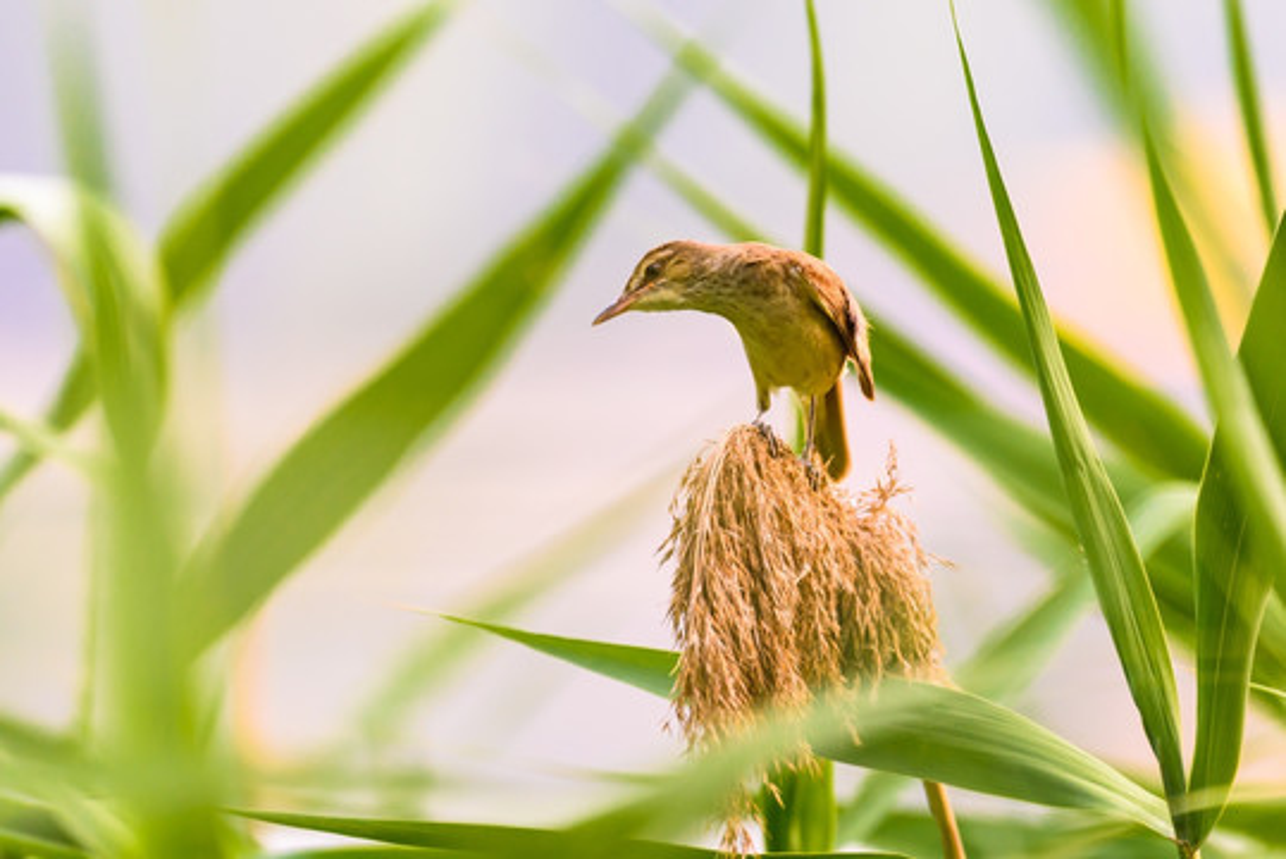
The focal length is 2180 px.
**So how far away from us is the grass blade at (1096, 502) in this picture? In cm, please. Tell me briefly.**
The grass blade at (1096, 502) is at a depth of 86.9 cm.

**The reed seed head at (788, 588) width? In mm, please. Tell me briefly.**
The real width of the reed seed head at (788, 588) is roughly 102 mm.

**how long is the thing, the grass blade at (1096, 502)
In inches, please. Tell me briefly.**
Measured along its longest side, the grass blade at (1096, 502) is about 13.7 in.

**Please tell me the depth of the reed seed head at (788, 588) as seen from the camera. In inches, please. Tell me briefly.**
From the lens, the reed seed head at (788, 588) is about 33.4 in away.

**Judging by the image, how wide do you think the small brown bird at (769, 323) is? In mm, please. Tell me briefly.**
Width-wise, the small brown bird at (769, 323) comes in at 54 mm.

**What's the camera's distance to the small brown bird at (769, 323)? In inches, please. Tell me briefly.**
Measured from the camera, the small brown bird at (769, 323) is 37.6 in away.

